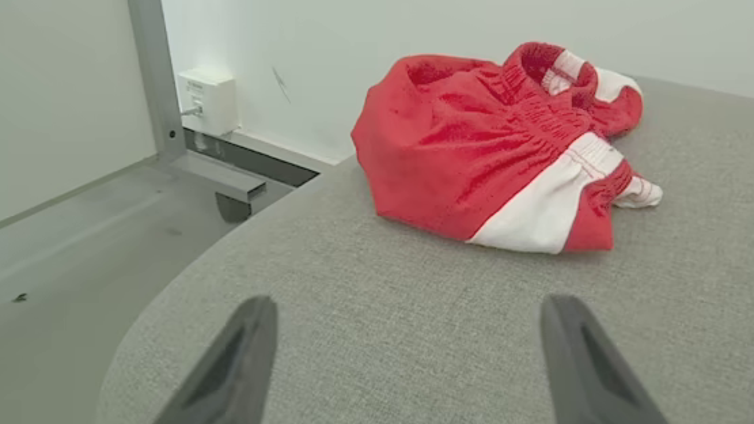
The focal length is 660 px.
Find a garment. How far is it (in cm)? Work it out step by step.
Position in the image: (503, 148)
Edges: (357, 160), (610, 143)
Size in pixels = sqrt((610 - 357)**2 + (160 - 143)**2) = 254 px
Actual size ~ 12.8 cm
Distance from the camera = focal length * actual size / size in pixels = 660 * 12.8 / 254 = 33.3 cm
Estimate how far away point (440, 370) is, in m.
0.267
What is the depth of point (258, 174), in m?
1.044
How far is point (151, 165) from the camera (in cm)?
95.8
